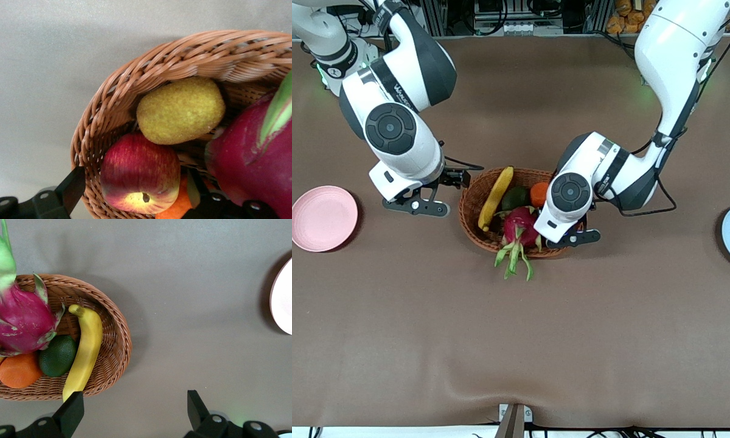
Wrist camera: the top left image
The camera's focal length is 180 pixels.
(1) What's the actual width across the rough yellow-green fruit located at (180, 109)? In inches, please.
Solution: 1.7 inches, roughly.
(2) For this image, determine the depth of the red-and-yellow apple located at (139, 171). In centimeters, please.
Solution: 13.5 centimeters or so.
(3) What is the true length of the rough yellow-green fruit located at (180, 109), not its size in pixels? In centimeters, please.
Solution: Around 6.3 centimeters, longest side.
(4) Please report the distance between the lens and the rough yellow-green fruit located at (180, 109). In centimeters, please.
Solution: About 11.8 centimeters from the camera.
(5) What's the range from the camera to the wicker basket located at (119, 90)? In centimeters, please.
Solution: 11.8 centimeters, roughly.
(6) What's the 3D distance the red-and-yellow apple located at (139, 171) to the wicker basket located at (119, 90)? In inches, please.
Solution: roughly 2.5 inches
